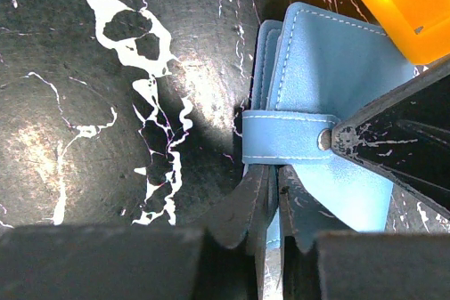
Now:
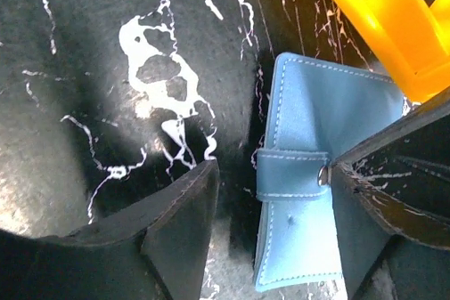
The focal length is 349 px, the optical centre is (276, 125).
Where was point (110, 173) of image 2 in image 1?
[79, 131]
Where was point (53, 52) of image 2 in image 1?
[15, 5]
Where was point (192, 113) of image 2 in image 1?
[166, 73]
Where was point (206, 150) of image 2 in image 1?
[181, 112]
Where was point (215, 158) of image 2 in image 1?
[191, 121]
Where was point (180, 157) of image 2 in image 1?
[153, 118]
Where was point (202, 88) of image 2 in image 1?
[176, 46]
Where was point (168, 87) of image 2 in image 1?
[139, 45]
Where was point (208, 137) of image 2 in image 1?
[184, 98]
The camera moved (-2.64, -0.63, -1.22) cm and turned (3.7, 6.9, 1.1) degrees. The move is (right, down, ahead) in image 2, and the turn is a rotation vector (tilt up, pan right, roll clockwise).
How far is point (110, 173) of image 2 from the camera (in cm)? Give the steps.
In image 1: (79, 131)
Lens distortion: small
Without the rotation = (79, 131) rotated by (-3.7, -6.9, -1.1) degrees = (19, 160)
Disparity in x = 19 - 110 = -91 px
Pixels from centre = 19 - 276 = -257 px
Depth = (focal length * move right - pixels from centre * move ahead) / disparity = (349 * (-2.64) - (-257) * (-1.22)) / (-91) = (-921.36 - 313.54) / (-91) = -1234.9 / (-91) = 13.6 cm
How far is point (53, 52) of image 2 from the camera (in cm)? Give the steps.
In image 1: (15, 5)
Lens distortion: small
Without the rotation = (15, 5) rotated by (-3.7, -6.9, -1.1) degrees = (-53, 24)
Disparity in x = -53 - 53 = -106 px
Pixels from centre = -53 - 276 = -329 px
Depth = (focal length * move right - pixels from centre * move ahead) / disparity = (349 * (-2.64) - (-329) * (-1.22)) / (-106) = (-921.36 - 401.38) / (-106) = -1322.74 / (-106) = 12.5 cm
